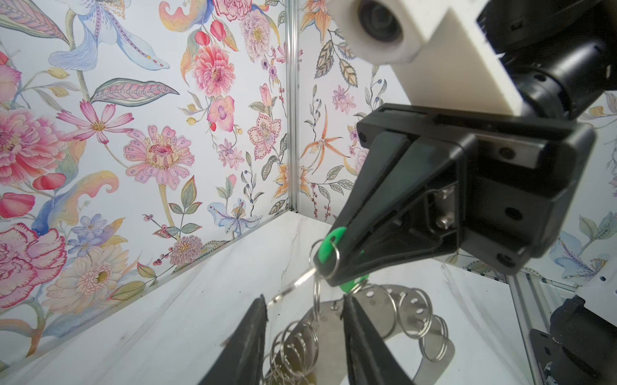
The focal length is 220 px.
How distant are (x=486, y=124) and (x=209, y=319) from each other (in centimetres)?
53.0

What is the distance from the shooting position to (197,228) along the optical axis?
63.3 cm

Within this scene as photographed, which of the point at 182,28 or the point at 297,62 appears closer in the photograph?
the point at 182,28

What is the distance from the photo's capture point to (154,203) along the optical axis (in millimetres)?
525

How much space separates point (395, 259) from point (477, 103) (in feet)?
0.265

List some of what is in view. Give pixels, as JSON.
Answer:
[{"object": "keyring", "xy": [380, 311]}]

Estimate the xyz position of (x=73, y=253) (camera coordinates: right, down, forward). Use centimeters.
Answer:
(-45.5, 12.3, 42.5)

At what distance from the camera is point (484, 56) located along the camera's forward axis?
7.7 centimetres

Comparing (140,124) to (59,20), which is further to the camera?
(140,124)

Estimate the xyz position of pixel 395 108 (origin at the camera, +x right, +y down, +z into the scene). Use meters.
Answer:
(0.057, -0.046, 0.137)

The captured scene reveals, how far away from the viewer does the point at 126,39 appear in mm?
433

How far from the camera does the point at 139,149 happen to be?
48.3 cm

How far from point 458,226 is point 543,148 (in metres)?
0.046

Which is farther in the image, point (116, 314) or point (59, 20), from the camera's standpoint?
point (116, 314)

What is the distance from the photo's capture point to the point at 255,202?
0.804 metres

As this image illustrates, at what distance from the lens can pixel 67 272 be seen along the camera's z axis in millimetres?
422

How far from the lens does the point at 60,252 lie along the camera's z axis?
40.9 cm

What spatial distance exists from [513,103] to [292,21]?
0.863m
